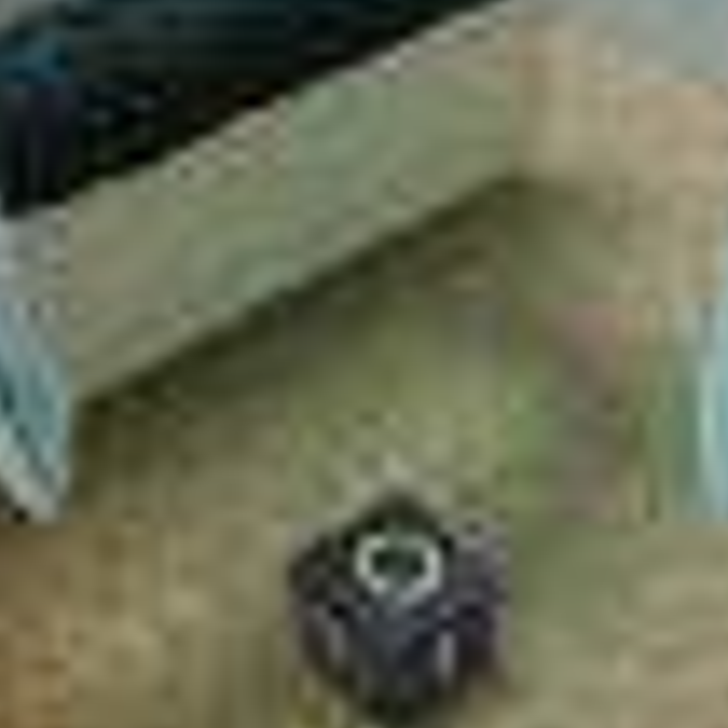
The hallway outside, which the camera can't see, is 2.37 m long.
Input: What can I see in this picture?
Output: A dark purple cube with yellow-green markings, a pale box-like object with a dark top, and light blue pieces at the left and right edges.
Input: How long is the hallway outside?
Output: 2.37 m
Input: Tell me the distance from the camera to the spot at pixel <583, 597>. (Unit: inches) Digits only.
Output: 14.5
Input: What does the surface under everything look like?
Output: A speckled tan surface
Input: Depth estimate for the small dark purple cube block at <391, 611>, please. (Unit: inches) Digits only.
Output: 12.8
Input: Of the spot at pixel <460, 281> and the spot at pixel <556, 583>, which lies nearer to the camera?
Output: spot at pixel <556, 583>
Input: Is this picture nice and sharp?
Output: No, it's blurry and low-resolution
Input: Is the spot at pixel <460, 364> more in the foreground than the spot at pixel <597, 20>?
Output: Yes.
